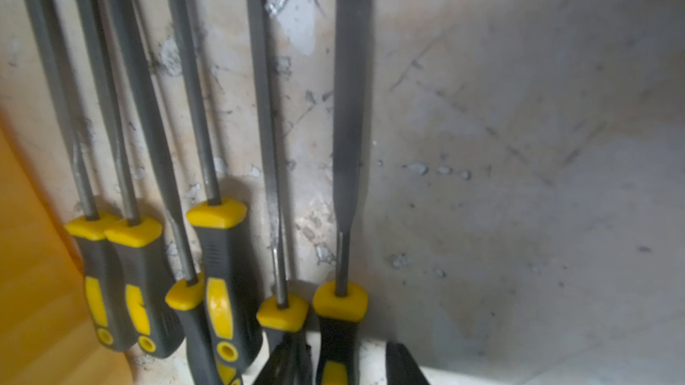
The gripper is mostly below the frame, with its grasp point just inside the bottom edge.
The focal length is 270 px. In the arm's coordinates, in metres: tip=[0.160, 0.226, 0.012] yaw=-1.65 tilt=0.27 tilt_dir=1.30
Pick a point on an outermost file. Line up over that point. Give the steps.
Outermost file: at (339, 371)
Going straight down, the gripper lands at: (343, 364)
Offset right in the picture: about 0.000 m
Offset up in the picture: about 0.004 m
Picture right, in the arm's axes = (cos(yaw), sin(yaw)) = (cos(-1.65), sin(-1.65)) = (-0.079, -0.997)
Picture up, in the arm's axes = (-sin(yaw), cos(yaw)) = (0.997, -0.079)
Move = offset right * picture right + offset up * picture up = 0.000 * (-0.079, -0.997) + 0.004 * (0.997, -0.079) = (0.004, 0.000) m
New position = tip + move = (0.160, 0.226) + (0.004, 0.000) = (0.164, 0.226) m
Length of the move = sqrt(0.004^2 + 0.000^2) = 0.004 m
Lined up already (within 0.02 m)? 0.004 < 0.02, so yes
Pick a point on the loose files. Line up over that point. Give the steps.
Loose files: at (223, 264)
Going straight down, the gripper lands at: (343, 364)
Offset right in the picture: about -0.039 m
Offset up in the picture: about 0.035 m
Picture right, in the arm's axes = (cos(yaw), sin(yaw)) = (cos(-1.65), sin(-1.65)) = (-0.079, -0.997)
Picture up, in the arm's axes = (-sin(yaw), cos(yaw)) = (0.997, -0.079)
Move = offset right * picture right + offset up * picture up = -0.039 * (-0.079, -0.997) + 0.035 * (0.997, -0.079) = (0.038, 0.036) m
New position = tip + move = (0.160, 0.226) + (0.038, 0.036) = (0.198, 0.262) m
Length of the move = sqrt(0.038^2 + 0.036^2) = 0.052 m
Lined up already (within 0.02 m)? 0.052 >= 0.02, so no
